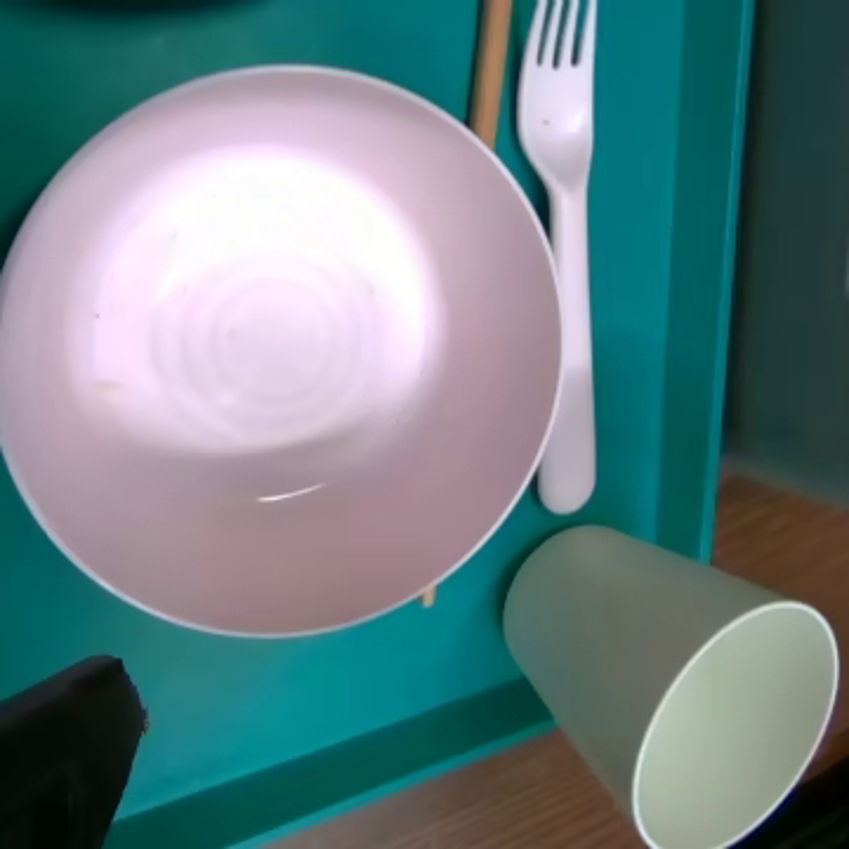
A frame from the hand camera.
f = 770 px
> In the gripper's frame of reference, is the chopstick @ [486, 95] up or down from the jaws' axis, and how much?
62 mm up
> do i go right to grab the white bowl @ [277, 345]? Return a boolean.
False
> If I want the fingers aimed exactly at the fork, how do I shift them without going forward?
15 mm right, 55 mm up
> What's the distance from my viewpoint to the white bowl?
196 mm
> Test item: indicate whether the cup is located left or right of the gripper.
Right
